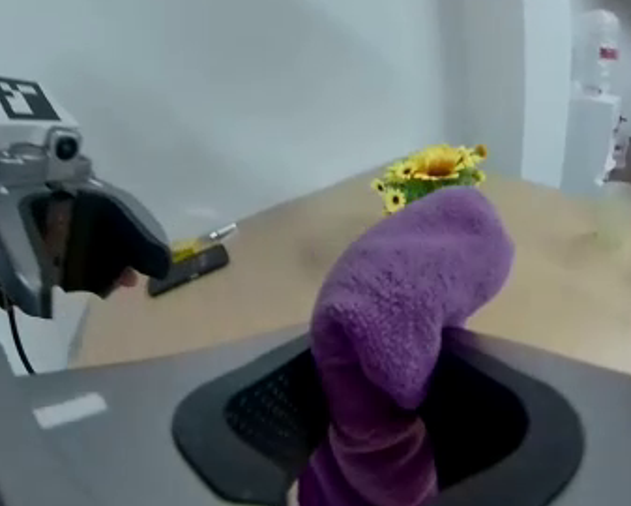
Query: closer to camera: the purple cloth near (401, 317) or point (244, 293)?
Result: the purple cloth near (401, 317)
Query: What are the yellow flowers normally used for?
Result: Decoration
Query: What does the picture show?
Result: A gripper holds up a purple cloth in front of a wooden table with yellow flowers and a few small items on it, while another gripper is visible at the left.
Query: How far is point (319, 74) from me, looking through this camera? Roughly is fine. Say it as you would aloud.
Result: twenty-six inches
